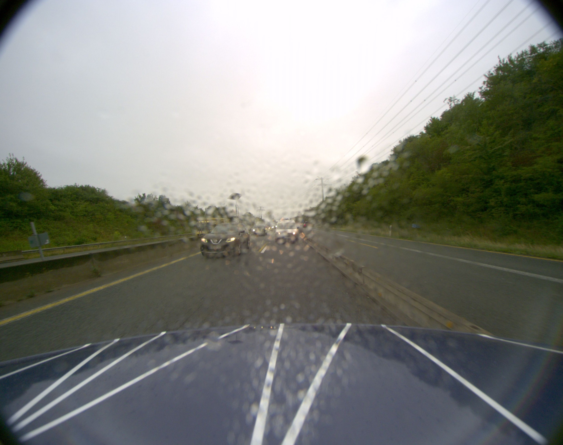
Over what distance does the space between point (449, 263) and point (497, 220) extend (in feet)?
25.5

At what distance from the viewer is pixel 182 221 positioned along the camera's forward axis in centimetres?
5919

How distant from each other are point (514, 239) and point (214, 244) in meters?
15.2

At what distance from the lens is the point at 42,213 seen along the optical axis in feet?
89.7

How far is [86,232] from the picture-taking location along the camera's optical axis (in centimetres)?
3013

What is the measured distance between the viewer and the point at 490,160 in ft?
40.9

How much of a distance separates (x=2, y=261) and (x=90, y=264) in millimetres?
19650

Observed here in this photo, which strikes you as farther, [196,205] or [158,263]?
[196,205]

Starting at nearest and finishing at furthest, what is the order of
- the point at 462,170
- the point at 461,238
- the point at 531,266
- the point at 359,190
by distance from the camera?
the point at 531,266 < the point at 461,238 < the point at 462,170 < the point at 359,190

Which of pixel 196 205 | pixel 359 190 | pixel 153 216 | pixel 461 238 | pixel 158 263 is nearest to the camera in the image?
pixel 158 263

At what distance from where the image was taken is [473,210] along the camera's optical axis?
13.1 m

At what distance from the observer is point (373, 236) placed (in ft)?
64.5

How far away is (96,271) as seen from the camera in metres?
6.38

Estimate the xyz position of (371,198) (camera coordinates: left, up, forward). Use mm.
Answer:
(-13657, 4072, 30216)

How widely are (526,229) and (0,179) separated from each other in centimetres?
4716

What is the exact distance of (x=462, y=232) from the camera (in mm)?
13137

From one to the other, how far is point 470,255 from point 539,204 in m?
5.00

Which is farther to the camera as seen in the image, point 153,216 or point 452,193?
point 153,216

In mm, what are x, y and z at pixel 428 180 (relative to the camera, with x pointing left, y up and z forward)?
(-16013, 4810, 21683)

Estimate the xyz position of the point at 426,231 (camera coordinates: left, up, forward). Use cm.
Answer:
(-1211, -55, 1659)

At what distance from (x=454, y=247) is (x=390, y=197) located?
13509 millimetres

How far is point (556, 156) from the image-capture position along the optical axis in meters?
11.3

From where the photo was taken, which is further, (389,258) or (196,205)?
(196,205)
